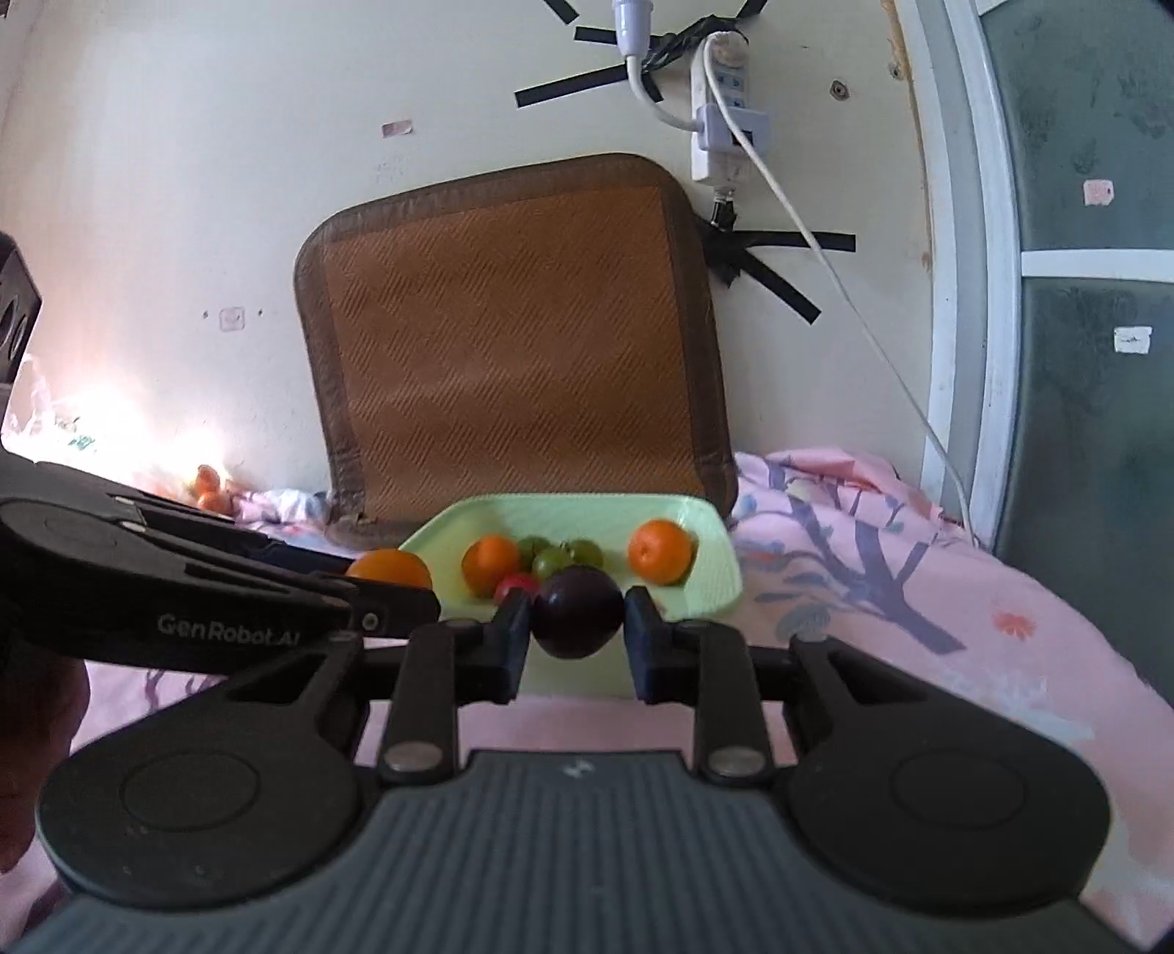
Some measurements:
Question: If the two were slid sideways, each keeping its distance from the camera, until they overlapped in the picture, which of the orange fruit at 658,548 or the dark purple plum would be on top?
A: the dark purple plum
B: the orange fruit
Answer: A

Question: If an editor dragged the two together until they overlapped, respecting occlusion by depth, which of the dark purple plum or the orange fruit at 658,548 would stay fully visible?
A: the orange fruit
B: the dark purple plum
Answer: B

